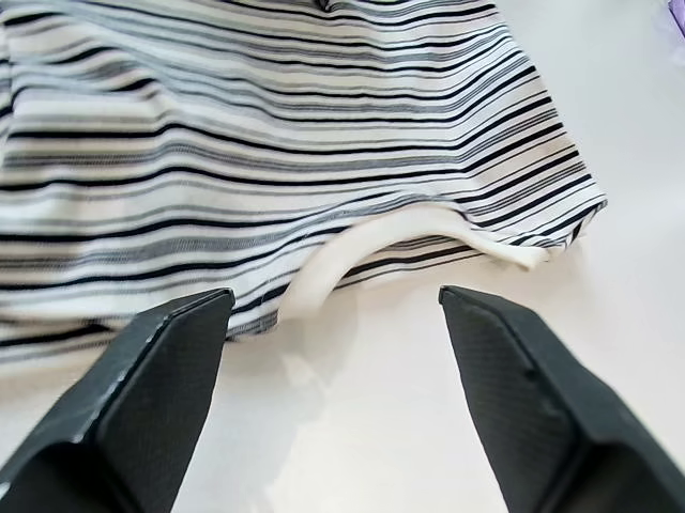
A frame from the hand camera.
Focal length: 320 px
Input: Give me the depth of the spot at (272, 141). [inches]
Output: 6.5 inches
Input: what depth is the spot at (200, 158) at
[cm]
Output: 14.3 centimetres
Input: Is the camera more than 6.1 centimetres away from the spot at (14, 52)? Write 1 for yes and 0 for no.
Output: 1
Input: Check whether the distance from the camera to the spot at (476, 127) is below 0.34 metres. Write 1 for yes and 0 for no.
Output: 1
